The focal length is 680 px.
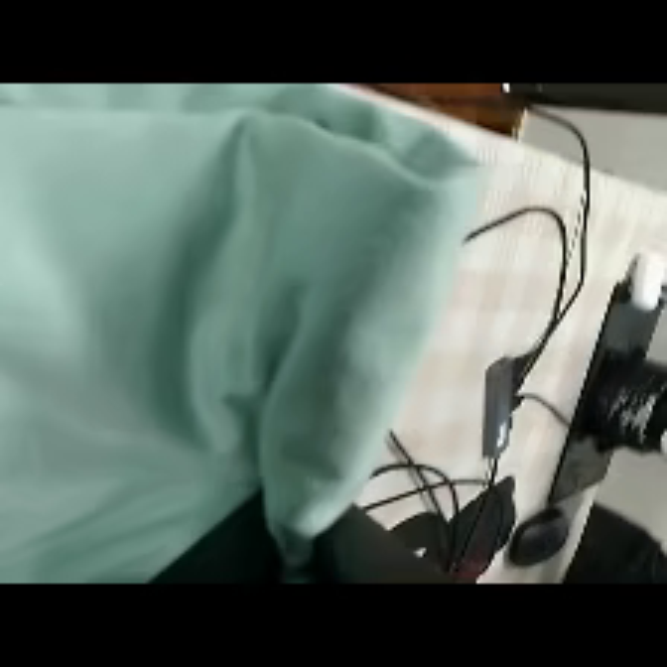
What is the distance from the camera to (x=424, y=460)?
65.5 cm

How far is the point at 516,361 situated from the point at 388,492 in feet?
0.753

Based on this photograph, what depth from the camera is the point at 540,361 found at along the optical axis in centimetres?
78.8

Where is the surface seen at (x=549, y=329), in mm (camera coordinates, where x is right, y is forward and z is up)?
(297, 782, 48)

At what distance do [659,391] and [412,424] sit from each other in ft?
1.501

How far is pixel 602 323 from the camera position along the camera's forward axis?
89.5 centimetres

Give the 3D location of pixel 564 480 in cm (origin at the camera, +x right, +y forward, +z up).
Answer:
(38.1, 94.8, -15.3)

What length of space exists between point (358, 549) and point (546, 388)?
734 mm

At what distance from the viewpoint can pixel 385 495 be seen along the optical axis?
2.039ft

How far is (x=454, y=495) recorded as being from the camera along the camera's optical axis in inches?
28.56

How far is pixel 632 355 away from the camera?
3.060 ft

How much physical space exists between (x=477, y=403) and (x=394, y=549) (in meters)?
0.583

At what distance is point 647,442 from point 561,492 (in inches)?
5.14

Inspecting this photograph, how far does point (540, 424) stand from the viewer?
843 millimetres

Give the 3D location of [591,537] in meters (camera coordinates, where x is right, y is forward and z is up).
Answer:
(0.493, 1.120, -0.273)

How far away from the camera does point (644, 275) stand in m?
0.894

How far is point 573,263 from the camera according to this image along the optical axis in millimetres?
772
